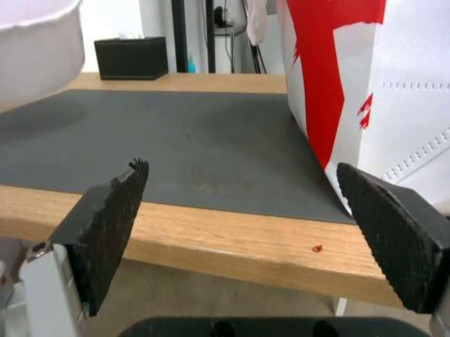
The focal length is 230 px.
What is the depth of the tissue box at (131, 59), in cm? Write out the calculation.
Actual size ≈ 23.2 cm
Endpoints: (97, 60), (167, 58)
Size in the image = sqrt((167 - 97)^2 + (60 - 58)^2) = 70 px
Distance from the camera = focal length * actual size / size in the image = 230 * 23.2 / 70 = 76.2 cm
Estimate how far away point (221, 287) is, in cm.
109.4
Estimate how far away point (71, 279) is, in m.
0.071
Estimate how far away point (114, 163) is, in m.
0.342
